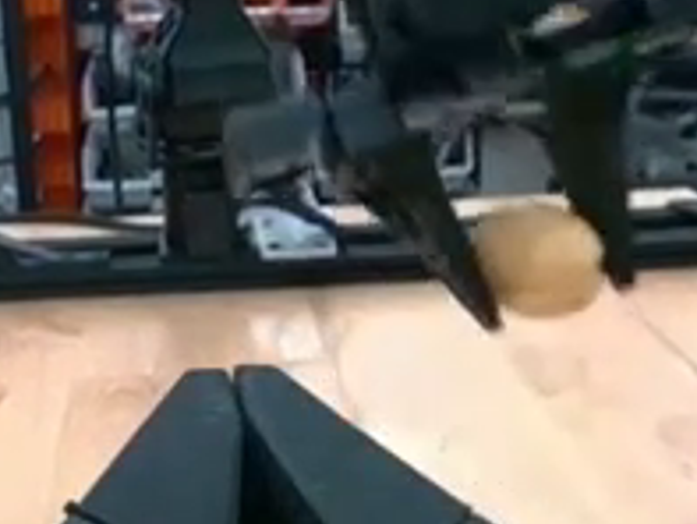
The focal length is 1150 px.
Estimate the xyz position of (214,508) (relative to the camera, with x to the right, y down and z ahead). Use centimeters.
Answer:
(-0.9, 1.6, 7.5)

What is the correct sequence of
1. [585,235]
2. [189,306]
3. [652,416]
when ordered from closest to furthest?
[585,235] < [652,416] < [189,306]

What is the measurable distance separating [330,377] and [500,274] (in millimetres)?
232

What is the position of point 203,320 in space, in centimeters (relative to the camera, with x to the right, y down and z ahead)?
(-9.0, 3.6, 70.0)

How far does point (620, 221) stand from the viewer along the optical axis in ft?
1.382

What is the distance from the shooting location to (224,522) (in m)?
0.074

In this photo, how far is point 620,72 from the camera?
1.333 feet

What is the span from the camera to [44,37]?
8.574 feet

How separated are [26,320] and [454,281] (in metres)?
0.371

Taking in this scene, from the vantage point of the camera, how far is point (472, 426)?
1.878ft

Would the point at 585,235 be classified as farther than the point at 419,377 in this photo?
No

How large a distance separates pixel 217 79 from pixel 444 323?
198 millimetres

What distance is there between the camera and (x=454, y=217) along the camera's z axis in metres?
0.406

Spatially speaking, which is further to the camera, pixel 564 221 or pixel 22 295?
pixel 22 295

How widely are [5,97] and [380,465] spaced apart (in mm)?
2751

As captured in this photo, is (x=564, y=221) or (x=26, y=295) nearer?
(x=564, y=221)

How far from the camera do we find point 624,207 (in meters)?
0.421

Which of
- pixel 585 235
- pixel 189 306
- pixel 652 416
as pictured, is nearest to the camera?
pixel 585 235

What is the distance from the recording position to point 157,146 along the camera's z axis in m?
0.715

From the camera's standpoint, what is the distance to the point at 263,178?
0.397 m

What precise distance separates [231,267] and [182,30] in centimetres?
15.9

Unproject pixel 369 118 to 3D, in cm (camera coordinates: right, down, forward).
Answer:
(0.6, -4.9, 39.7)

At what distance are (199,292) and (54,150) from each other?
204.6cm
